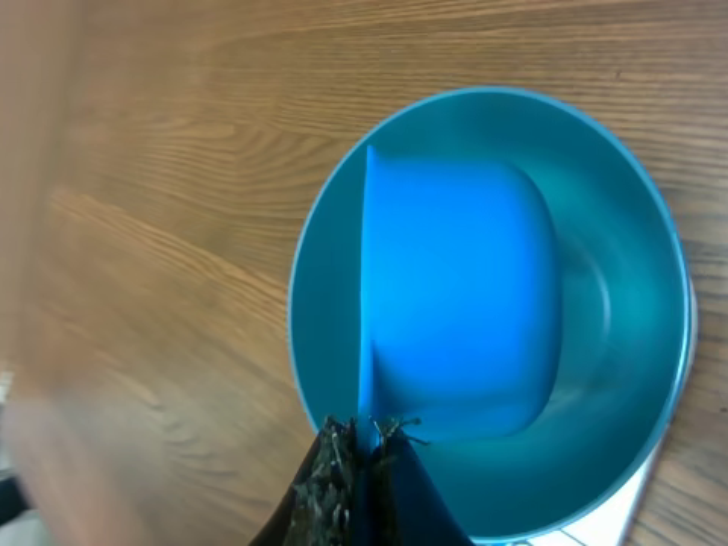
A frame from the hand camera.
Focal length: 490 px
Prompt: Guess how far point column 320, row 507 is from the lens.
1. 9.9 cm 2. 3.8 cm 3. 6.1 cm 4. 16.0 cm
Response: 3

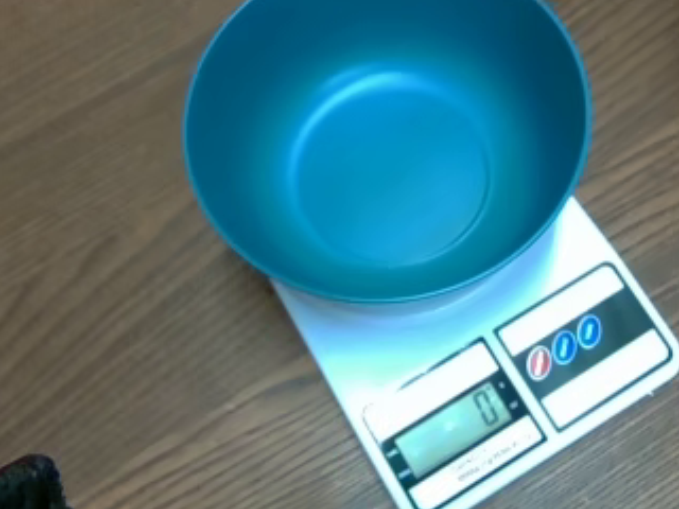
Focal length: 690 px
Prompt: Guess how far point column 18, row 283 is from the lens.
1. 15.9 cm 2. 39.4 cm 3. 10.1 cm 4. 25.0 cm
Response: 2

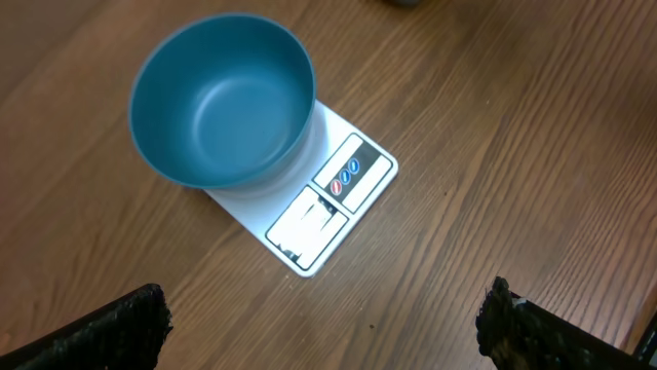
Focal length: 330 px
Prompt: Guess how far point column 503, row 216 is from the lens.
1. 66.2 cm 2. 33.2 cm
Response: 2

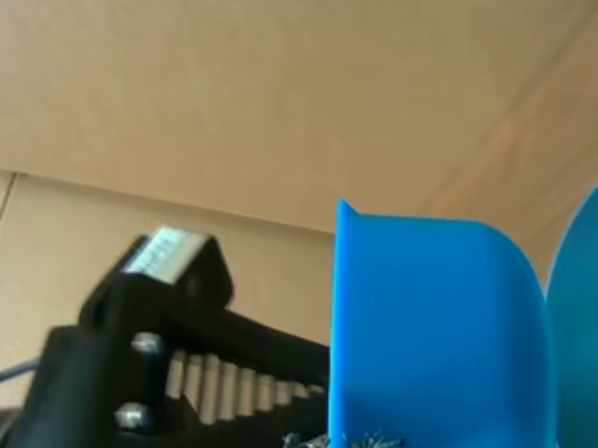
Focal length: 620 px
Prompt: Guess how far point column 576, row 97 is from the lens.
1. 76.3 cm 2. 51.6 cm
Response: 2

